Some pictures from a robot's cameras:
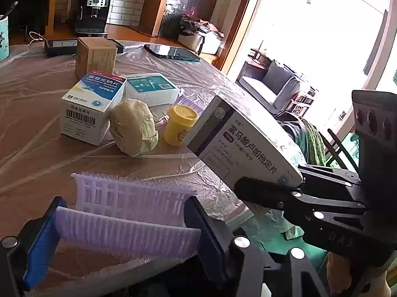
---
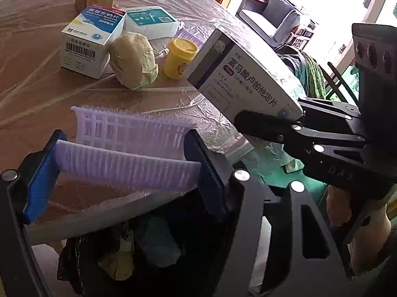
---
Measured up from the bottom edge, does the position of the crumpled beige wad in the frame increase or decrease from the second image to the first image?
decrease
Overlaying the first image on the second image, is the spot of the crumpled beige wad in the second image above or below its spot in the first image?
above
